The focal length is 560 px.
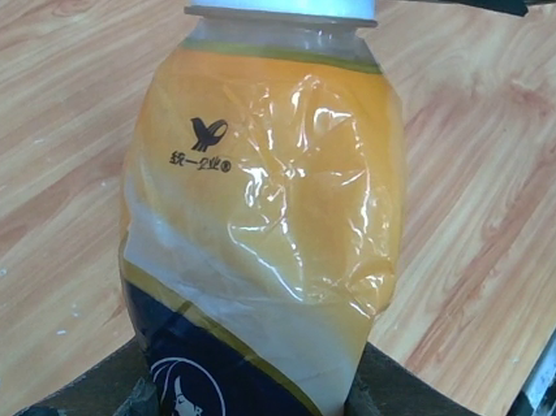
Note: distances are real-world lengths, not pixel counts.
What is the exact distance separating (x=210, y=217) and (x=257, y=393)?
2.7 cm

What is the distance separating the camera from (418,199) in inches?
14.82

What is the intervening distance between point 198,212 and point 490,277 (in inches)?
13.14

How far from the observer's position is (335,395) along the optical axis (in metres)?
0.083

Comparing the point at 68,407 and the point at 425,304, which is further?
the point at 425,304

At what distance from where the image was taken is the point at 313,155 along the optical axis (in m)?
0.081

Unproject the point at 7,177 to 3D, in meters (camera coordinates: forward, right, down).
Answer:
(0.282, -0.138, -0.015)

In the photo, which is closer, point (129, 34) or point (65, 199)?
point (65, 199)

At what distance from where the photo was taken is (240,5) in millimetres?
85

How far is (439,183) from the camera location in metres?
0.390

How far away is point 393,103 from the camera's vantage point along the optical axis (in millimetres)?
91

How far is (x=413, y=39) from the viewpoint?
442 millimetres

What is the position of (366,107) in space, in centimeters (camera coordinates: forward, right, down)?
(8.5, 1.3, -1.5)

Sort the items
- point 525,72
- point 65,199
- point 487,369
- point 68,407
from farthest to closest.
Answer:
point 525,72 → point 487,369 → point 65,199 → point 68,407

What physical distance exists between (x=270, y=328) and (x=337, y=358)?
0.037 feet

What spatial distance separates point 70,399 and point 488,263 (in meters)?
0.344

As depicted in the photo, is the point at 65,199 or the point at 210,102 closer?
the point at 210,102

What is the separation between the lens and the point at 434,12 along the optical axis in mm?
464

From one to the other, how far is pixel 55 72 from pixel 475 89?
0.306 metres

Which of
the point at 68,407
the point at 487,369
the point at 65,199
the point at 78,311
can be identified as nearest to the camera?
the point at 68,407

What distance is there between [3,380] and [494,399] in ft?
0.891

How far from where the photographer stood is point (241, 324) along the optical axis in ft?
0.257

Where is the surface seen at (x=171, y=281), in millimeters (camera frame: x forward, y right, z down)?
(81, -16, 11)
